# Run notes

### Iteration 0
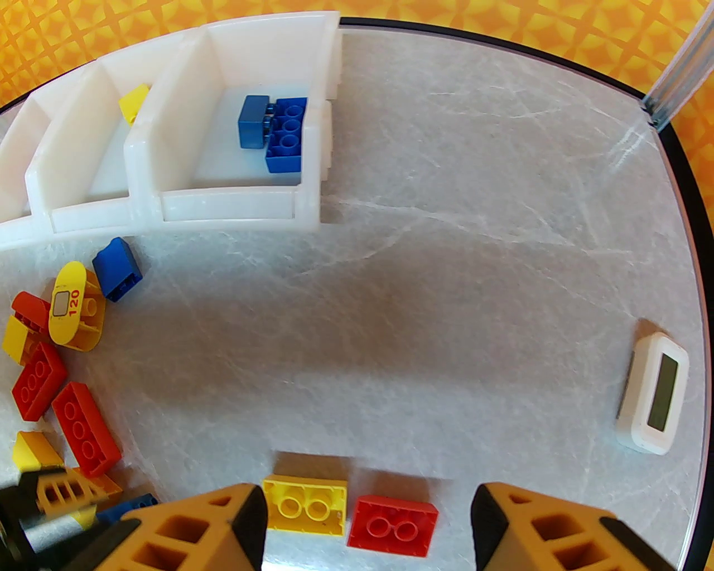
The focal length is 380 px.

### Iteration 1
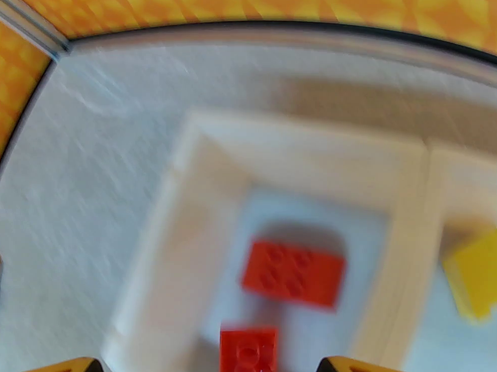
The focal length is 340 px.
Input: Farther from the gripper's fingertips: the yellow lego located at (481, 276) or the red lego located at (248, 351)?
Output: the yellow lego
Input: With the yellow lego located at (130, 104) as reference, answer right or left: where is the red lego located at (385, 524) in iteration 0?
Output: right
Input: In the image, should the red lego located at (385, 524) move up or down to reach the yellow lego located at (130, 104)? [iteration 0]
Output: up
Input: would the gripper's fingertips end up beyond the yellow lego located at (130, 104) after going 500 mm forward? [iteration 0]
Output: yes
